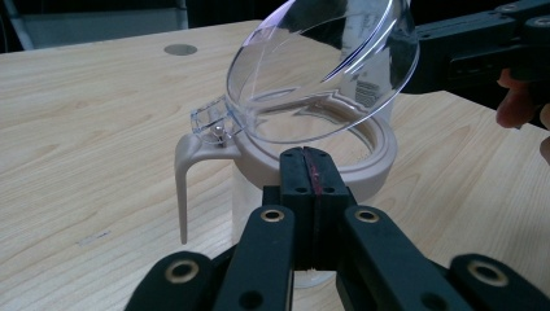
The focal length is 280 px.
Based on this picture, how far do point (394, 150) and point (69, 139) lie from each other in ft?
0.88

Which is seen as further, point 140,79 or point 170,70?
point 170,70

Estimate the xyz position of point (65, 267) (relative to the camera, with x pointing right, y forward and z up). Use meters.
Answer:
(-0.122, 0.162, -0.065)

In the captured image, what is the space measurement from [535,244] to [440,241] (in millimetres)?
77

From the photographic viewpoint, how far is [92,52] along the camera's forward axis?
1.285 ft

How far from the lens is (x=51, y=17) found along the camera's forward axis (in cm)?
123.7

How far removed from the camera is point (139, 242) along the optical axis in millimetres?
180

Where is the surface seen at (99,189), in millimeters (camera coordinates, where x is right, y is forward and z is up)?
(-131, 209, -25)

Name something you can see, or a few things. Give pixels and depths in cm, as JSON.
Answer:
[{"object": "handle", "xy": [182, 188], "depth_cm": 13.9}]

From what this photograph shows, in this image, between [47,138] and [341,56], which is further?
[47,138]

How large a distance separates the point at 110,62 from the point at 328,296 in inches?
15.27

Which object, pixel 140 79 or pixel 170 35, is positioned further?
pixel 170 35

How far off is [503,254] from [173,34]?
525mm

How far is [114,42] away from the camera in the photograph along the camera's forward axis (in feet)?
1.41

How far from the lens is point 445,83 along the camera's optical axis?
0.11 metres

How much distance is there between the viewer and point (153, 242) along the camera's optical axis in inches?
7.12

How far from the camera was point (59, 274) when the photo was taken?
0.16 metres

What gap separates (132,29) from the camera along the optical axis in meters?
1.46
